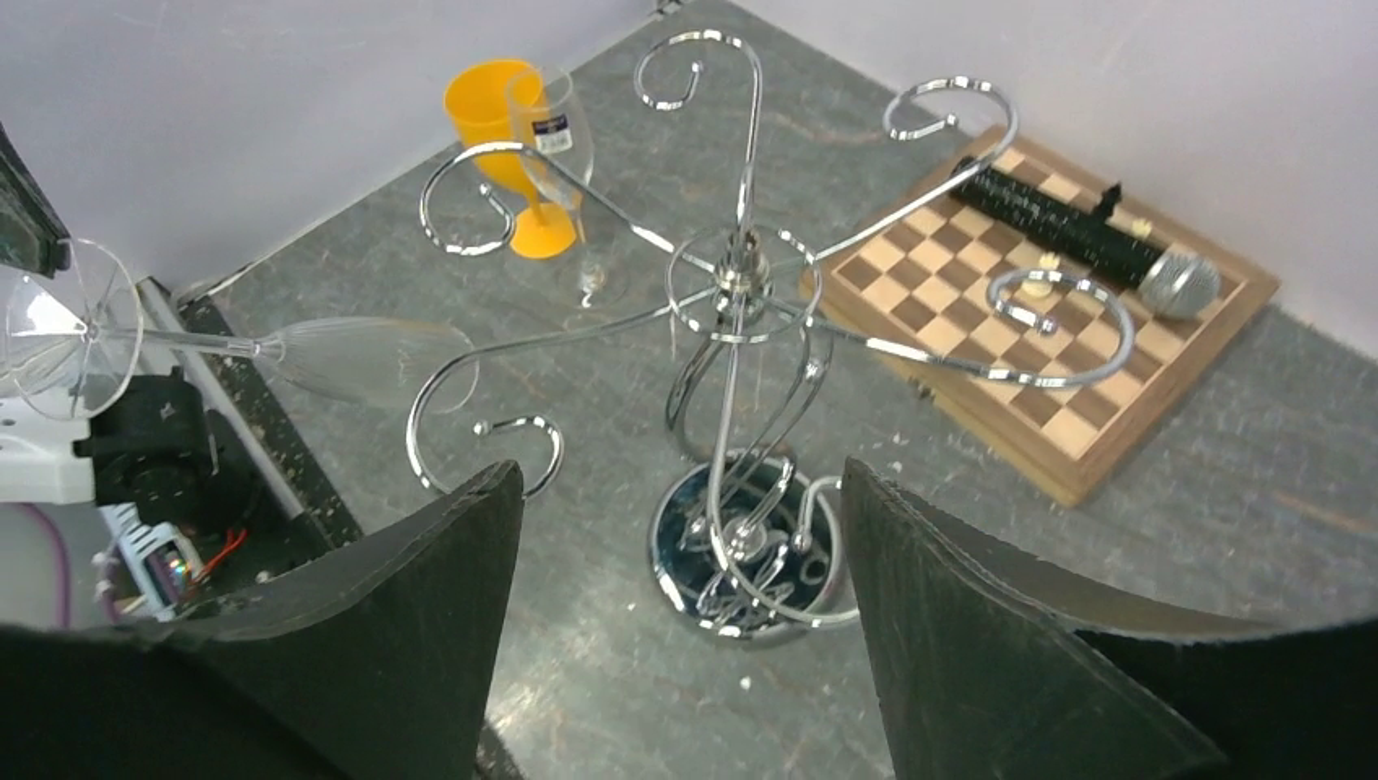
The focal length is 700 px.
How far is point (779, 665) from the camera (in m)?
0.489
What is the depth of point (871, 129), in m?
0.756
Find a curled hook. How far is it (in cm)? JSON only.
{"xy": [715, 36], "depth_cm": 82.9}
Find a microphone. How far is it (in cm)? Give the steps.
Position in the image: (1174, 277)
Opposite edges: (1002, 172), (1214, 295)
Size in pixels = √((1214 − 1002)² + (295 − 172)²) = 245 px
Physical size ≈ 19.5 cm
Depth = focal length × physical size ÷ size in pixels = 700 × 19.5 ÷ 245 = 55.7 cm
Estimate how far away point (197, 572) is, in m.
0.551
